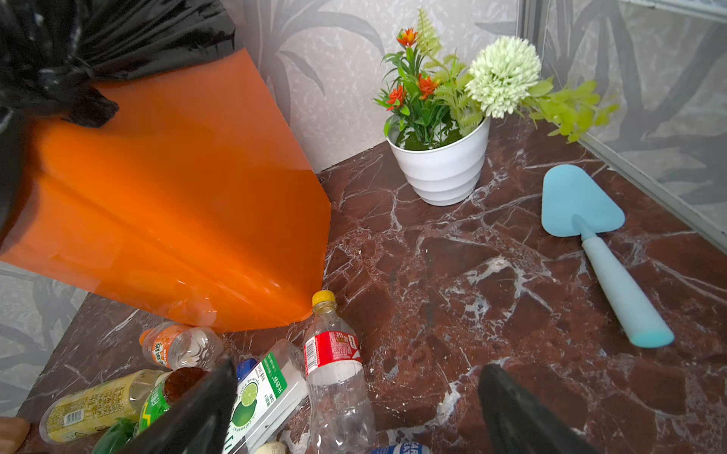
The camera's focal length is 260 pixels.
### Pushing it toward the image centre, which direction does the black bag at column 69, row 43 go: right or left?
right

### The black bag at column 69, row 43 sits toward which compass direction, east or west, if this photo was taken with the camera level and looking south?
east

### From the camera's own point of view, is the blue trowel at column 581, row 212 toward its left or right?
right

